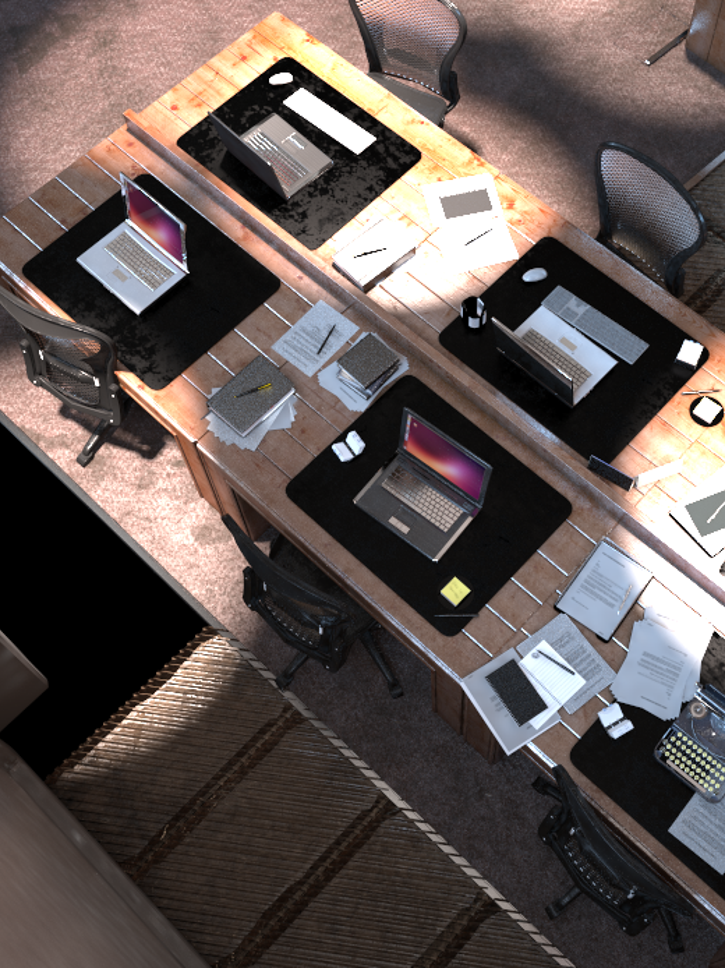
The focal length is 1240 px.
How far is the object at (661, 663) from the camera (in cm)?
421.8
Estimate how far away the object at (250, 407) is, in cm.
468.1
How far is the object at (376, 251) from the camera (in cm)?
500.5
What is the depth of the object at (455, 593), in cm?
434.5
